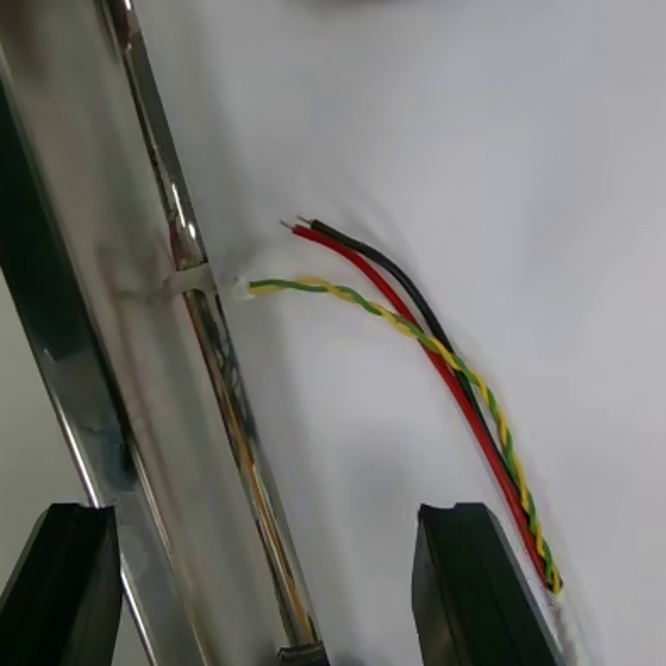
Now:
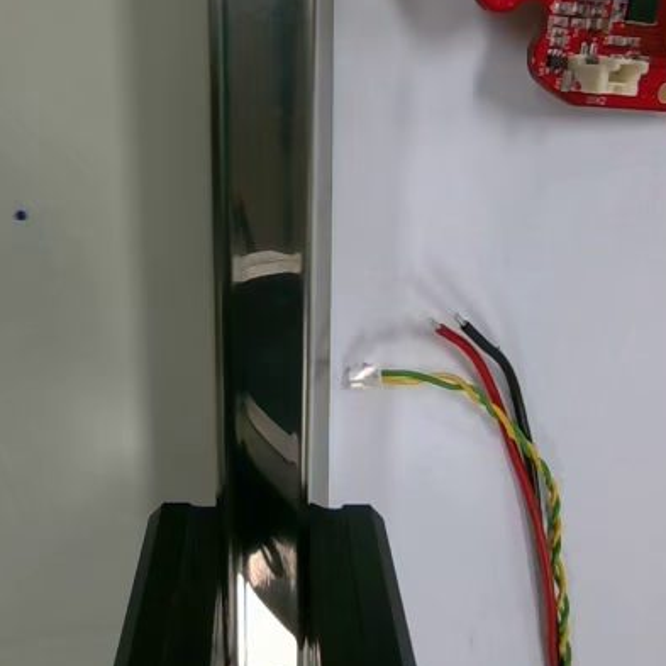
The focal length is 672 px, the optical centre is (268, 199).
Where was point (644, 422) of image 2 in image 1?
out of view
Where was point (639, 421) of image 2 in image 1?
out of view
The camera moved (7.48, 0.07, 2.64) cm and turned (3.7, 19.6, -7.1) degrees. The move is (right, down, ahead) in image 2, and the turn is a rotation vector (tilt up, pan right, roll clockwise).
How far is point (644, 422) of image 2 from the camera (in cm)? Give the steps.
Match in image 1: out of view, so can't triangulate
Depth by eye ≈ 17.2 cm
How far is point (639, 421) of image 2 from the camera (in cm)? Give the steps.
Match in image 1: out of view, so can't triangulate
Depth by eye ≈ 17.2 cm
